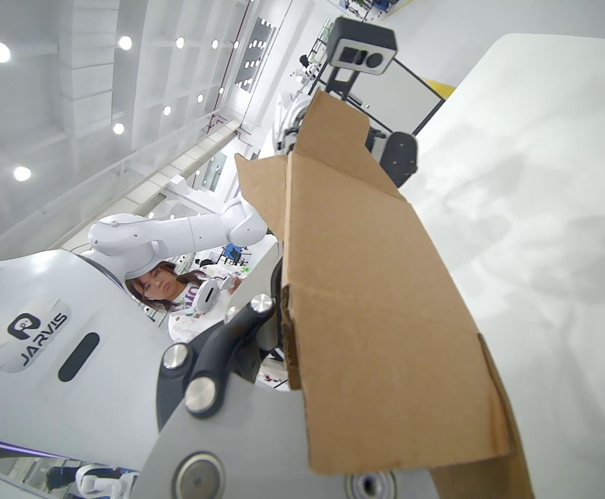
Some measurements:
How far into the scene is the spot at (x=71, y=107), counting from the camera? Give it in feet. -> 10.8 ft
How far does the camera sit from the spot at (x=192, y=235)? Give it in feet. -> 1.7 ft
What's the distance from my viewpoint to the spot at (x=128, y=106)? Give it in feet. -> 13.3 ft
Where along the depth axis is the spot at (x=122, y=339), counting from the camera? Give it in feet. -> 1.1 ft
What's the range from the camera to the spot at (x=133, y=185)? Give it in feet. -> 15.8 ft
Which is at less depth: the spot at (x=272, y=277) or the spot at (x=164, y=209)? -> the spot at (x=272, y=277)
The spot at (x=164, y=209) from the spot at (x=122, y=339), distance? Give it in feet. -> 18.8 ft
